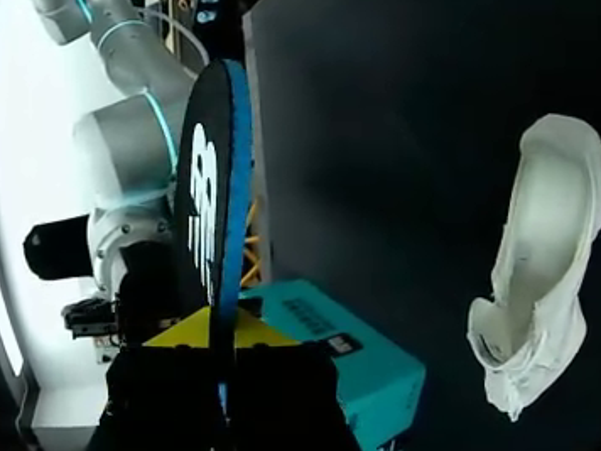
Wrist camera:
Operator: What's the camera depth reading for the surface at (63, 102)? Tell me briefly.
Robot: About 2.40 m.
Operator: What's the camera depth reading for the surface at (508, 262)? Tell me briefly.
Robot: About 0.26 m.
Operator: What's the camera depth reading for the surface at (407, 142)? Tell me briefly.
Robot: About 0.46 m.
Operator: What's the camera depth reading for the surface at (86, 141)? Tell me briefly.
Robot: About 0.29 m.
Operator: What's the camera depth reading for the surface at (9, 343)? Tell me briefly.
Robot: About 2.31 m.
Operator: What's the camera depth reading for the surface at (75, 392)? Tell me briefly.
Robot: About 3.00 m.
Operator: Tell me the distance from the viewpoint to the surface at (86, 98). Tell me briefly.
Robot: That's 2.48 m.
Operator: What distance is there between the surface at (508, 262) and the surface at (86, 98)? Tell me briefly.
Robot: Roughly 3.15 m in a straight line.
